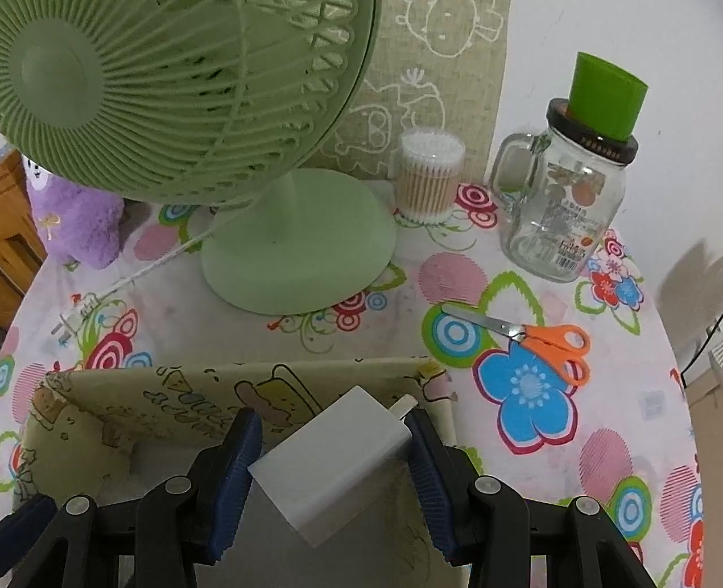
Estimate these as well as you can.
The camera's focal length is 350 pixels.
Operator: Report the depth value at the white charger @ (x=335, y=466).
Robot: 89 mm.
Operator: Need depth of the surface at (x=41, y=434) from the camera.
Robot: 106 mm.
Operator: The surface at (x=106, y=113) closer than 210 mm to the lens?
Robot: Yes.
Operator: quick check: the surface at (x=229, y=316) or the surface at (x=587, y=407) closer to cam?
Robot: The surface at (x=587, y=407).
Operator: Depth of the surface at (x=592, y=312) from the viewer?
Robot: 258 mm or so.
